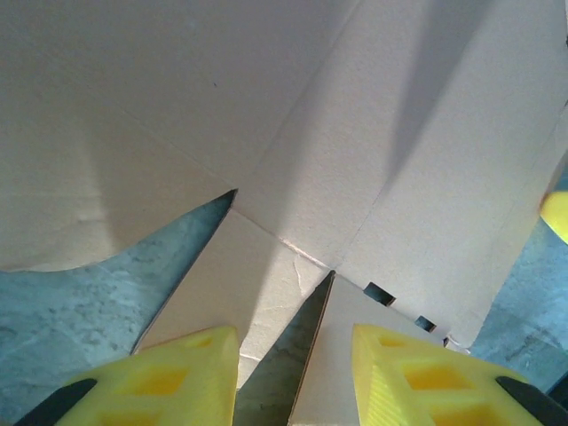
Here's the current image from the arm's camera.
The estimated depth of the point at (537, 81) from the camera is 16 centimeters.
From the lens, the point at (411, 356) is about 7 centimeters away.
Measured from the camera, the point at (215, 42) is 7 centimeters away.
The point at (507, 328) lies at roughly 22 centimeters from the camera.
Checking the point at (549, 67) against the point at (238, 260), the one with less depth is the point at (238, 260).
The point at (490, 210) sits 17 centimeters from the camera.
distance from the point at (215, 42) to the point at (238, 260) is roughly 5 centimeters
